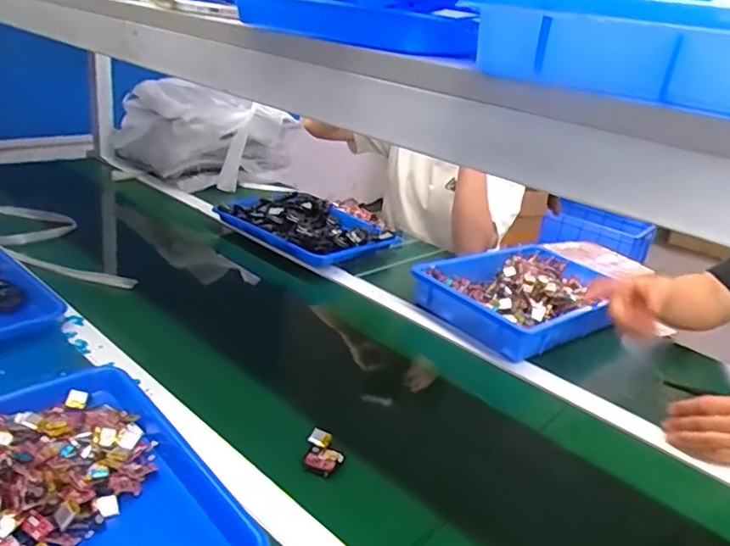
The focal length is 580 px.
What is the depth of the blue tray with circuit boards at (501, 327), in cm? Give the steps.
Endpoints: (418, 305), (602, 274)
Real span ~ 32.8 cm
Span in the image = sqrt((602 - 418)**2 + (305 - 274)**2) = 187 px
Depth = focal length * real span / span in the image = 580 * 32.8 / 187 = 101.7 cm
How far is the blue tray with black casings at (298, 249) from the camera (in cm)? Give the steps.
Endpoints: (215, 207), (399, 241)
Real span ~ 39.6 cm
Span in the image = sqrt((399 - 215)**2 + (241 - 207)**2) = 187 px
Depth = focal length * real span / span in the image = 580 * 39.6 / 187 = 122.8 cm
